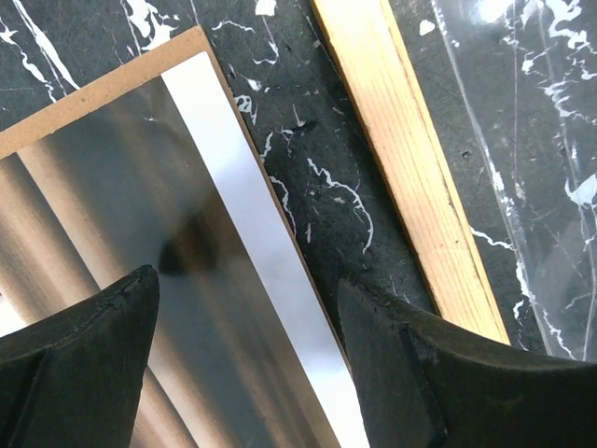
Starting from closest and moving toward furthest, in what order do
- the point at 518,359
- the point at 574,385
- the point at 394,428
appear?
1. the point at 574,385
2. the point at 518,359
3. the point at 394,428

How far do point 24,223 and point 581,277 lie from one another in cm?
20.5

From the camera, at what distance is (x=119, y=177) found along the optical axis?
13.9cm

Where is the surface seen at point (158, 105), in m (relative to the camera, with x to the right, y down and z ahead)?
(-0.047, -0.039, 0.130)

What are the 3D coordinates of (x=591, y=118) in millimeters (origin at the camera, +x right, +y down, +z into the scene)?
(89, -32, 132)

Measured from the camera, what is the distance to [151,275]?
0.138 metres

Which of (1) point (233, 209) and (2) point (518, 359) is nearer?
(2) point (518, 359)

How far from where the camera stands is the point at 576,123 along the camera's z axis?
13.3 centimetres

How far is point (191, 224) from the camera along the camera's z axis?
0.472 ft

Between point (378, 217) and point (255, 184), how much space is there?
45 millimetres

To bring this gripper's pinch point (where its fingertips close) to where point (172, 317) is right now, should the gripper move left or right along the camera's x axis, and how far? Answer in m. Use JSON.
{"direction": "left", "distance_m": 0.032}

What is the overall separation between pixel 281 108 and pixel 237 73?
0.018m

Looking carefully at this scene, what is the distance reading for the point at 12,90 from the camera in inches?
5.28

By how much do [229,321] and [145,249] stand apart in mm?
43

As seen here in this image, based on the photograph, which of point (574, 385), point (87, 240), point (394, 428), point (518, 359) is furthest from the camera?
point (87, 240)

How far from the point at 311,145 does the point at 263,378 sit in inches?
3.81

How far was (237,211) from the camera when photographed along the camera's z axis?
14.1 centimetres

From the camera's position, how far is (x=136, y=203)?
0.142 m

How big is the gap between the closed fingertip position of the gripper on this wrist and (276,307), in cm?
1.8

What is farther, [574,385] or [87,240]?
[87,240]

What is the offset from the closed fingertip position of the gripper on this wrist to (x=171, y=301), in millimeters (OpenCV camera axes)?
(-31, 11, 7)

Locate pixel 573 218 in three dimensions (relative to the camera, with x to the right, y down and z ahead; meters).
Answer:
(0.090, -0.002, 0.143)

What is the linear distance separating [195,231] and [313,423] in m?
0.098

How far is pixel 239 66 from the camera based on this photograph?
0.427ft

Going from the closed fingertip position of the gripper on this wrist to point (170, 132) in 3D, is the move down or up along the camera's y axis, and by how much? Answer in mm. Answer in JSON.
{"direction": "up", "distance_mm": 50}

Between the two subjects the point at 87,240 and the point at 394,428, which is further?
the point at 87,240

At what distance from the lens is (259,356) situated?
0.162m
